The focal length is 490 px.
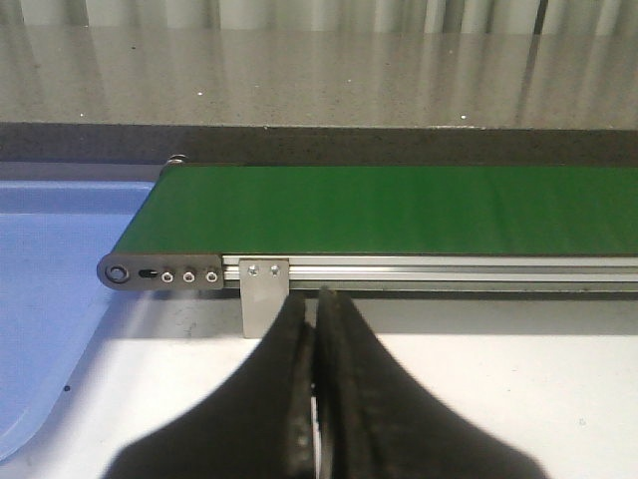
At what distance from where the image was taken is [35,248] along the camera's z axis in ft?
1.485

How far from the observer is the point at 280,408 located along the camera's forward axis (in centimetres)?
7.0

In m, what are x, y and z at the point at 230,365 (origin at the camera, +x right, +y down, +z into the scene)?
(-0.060, 0.101, 0.333)

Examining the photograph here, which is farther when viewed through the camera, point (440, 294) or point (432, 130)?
point (432, 130)

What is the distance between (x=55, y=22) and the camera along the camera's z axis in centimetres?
103.9

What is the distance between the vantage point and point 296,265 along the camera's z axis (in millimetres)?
334

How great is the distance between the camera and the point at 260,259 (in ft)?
1.069

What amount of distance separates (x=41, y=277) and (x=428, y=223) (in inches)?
12.64

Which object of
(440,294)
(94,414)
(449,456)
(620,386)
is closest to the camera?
(449,456)

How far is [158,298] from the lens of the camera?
39.3 cm

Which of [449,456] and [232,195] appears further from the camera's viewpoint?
[232,195]

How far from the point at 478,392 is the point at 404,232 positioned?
117mm

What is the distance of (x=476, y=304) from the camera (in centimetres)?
39.3

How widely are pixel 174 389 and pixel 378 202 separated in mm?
204

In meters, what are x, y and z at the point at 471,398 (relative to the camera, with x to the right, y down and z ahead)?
(0.096, 0.115, 0.312)

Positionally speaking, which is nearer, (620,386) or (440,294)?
(620,386)

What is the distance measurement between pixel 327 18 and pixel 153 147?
68.0cm

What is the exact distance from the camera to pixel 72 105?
535 mm

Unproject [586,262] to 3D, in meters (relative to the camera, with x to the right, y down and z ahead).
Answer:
(0.180, 0.031, 0.332)

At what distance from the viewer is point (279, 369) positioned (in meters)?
0.083

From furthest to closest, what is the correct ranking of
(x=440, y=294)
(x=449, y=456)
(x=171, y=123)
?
(x=171, y=123) → (x=440, y=294) → (x=449, y=456)

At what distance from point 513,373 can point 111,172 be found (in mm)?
421

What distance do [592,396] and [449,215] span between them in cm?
15.2
